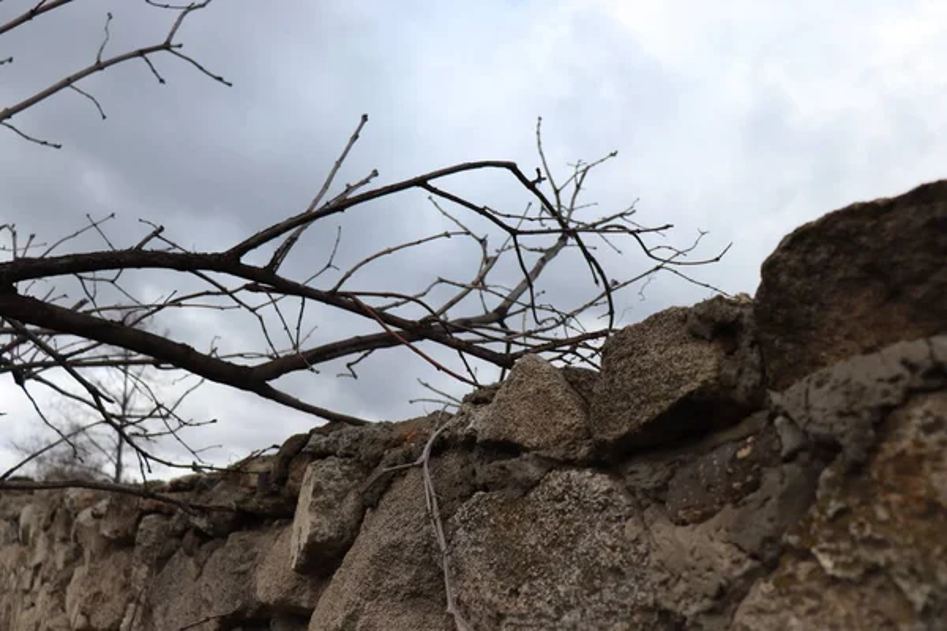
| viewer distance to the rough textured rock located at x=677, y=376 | 1.75 metres |
